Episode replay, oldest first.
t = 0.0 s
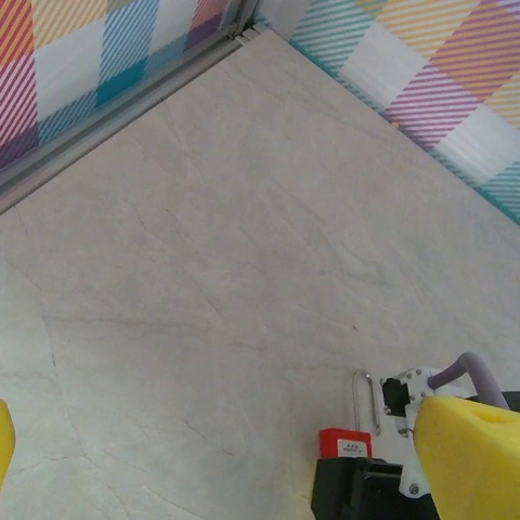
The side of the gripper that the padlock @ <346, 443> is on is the right.
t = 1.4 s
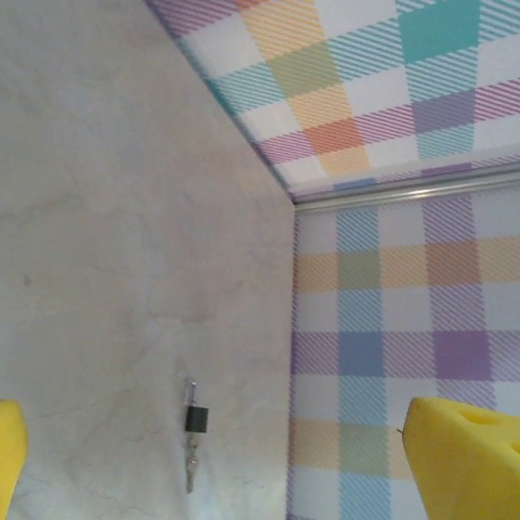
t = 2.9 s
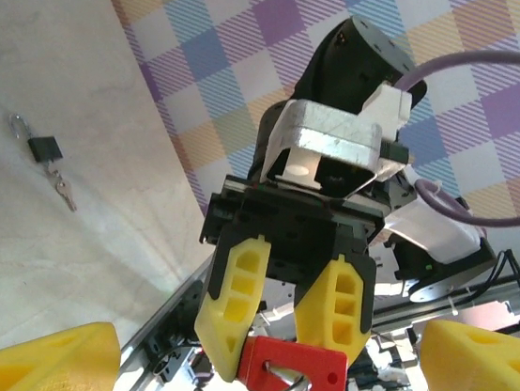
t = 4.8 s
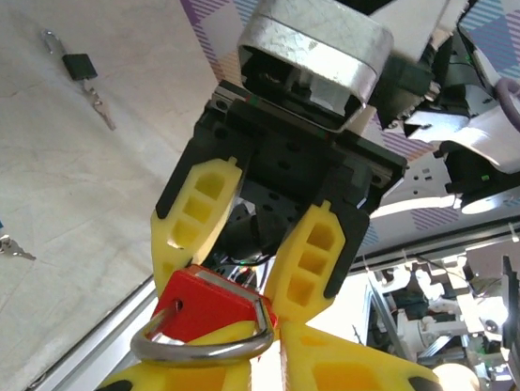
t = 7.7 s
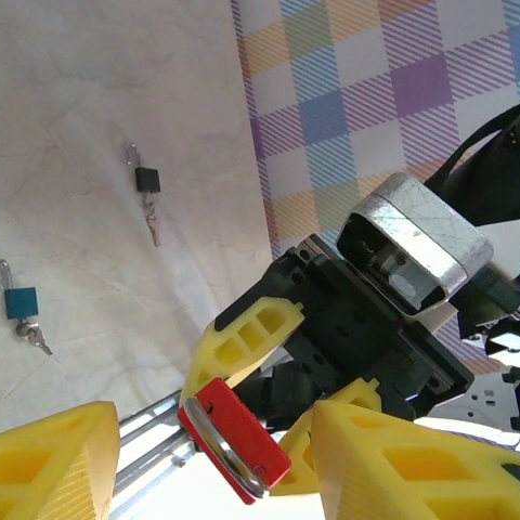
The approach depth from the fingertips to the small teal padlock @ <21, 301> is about 23.0 cm.
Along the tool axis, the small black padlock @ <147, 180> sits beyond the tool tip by 43.3 cm.
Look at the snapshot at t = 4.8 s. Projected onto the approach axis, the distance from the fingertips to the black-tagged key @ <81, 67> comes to 39.1 cm.
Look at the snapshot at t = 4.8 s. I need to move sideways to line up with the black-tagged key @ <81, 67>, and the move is 21.7 cm left.
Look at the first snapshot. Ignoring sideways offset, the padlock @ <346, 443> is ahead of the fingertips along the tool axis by 17.5 cm.
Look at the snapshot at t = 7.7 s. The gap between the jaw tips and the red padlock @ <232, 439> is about 5.7 cm.
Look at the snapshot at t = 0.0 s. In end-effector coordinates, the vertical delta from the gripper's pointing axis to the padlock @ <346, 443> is 21.0 cm down.
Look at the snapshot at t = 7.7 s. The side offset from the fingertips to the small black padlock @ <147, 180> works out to 7.3 cm left.
